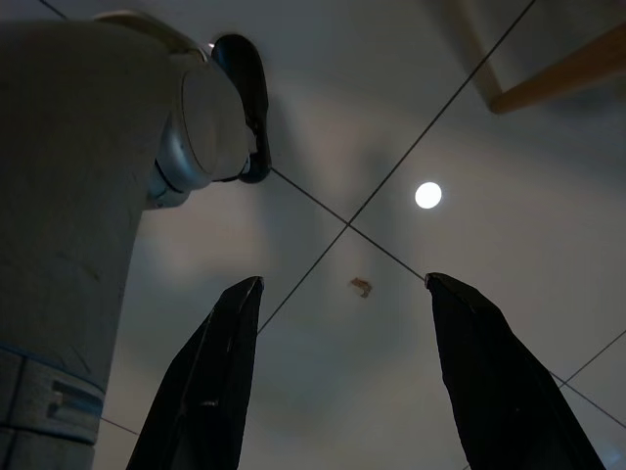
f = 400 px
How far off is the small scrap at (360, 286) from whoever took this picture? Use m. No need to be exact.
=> Approximately 0.68m.
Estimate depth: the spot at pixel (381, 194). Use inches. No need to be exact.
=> Estimated at 25in.
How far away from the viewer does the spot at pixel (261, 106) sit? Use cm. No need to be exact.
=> Roughly 54cm.
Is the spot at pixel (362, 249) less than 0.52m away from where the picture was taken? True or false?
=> False
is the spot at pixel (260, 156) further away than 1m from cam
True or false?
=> False
